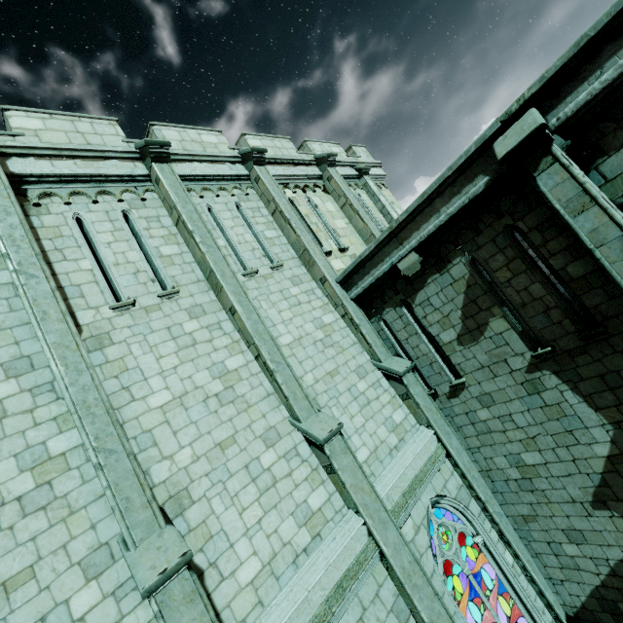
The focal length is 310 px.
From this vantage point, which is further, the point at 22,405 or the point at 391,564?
the point at 391,564

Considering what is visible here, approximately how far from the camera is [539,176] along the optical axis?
5348mm

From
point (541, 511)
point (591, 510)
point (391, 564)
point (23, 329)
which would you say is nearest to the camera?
point (23, 329)

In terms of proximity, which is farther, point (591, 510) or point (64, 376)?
point (591, 510)

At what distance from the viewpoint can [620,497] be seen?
20.1 feet

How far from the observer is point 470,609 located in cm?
702

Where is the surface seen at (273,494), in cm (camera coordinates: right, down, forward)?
(-73, 345, 589)

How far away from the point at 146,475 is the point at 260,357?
298 centimetres

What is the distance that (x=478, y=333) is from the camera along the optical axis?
7289 millimetres

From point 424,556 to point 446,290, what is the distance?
228 inches

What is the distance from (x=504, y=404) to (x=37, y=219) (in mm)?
11021

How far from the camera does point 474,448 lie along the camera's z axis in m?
8.12

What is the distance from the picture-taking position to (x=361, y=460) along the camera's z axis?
7113 mm

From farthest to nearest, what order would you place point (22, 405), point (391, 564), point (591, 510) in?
point (591, 510) → point (391, 564) → point (22, 405)

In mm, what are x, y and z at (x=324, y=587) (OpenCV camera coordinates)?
(221, 4637, 5234)

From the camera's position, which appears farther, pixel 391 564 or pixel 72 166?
pixel 72 166

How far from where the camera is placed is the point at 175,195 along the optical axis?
7887 mm

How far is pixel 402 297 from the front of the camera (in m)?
8.41

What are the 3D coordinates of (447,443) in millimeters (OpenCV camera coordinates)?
(3518, 3417, 8070)

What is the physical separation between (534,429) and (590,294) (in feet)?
10.6

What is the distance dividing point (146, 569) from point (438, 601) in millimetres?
5414

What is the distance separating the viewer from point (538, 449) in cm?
700

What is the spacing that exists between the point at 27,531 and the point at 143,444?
164 centimetres
